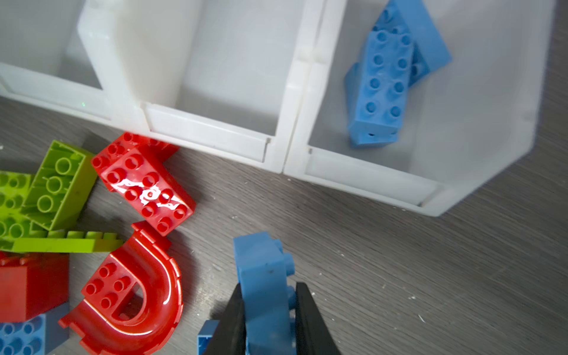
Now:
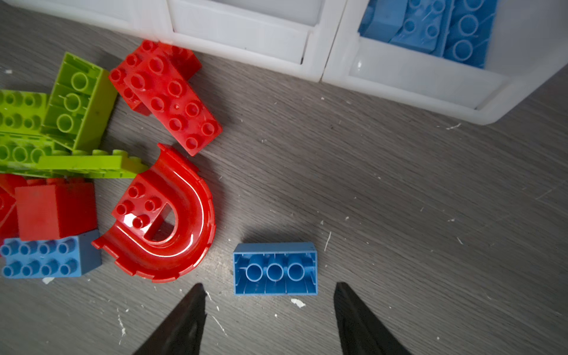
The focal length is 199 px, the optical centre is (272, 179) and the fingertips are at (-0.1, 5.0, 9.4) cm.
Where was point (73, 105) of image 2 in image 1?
[54, 187]
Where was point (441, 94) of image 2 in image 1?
[387, 193]
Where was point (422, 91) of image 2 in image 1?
[370, 190]
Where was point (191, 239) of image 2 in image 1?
[158, 318]
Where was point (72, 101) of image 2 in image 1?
[54, 184]
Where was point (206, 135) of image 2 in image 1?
[177, 219]
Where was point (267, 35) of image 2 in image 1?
[232, 139]
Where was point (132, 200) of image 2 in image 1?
[102, 279]
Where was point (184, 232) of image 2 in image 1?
[151, 311]
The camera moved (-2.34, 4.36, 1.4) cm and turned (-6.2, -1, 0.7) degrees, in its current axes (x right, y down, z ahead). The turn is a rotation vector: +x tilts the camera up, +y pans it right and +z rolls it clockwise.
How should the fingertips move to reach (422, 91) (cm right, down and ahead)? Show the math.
Same point in image 1: (370, 190)
Lens distortion: small, but non-square pixels can throw off triangulation
Estimated depth ≈ 12.8 cm
Right of the camera ≈ 9.7 cm
Down from the camera ≈ -5.3 cm
From the fingertips = (right, down, depth) − fingertips = (9.7, -5.3, 12.8) − (-0.1, 5.0, 9.4) = (9.8, -10.3, 3.4) cm
Between the fingers? no
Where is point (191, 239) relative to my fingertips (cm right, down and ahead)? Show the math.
Same point in image 1: (158, 318)
Lens distortion: small, but non-square pixels can throw off triangulation
Estimated depth ≈ 16.1 cm
Right of the camera ≈ -6.5 cm
Down from the camera ≈ 4.6 cm
From the fingertips = (right, down, depth) − fingertips = (-6.5, 4.6, 16.1) − (-0.1, 5.0, 9.4) = (-6.4, -0.4, 6.7) cm
Between the fingers? no
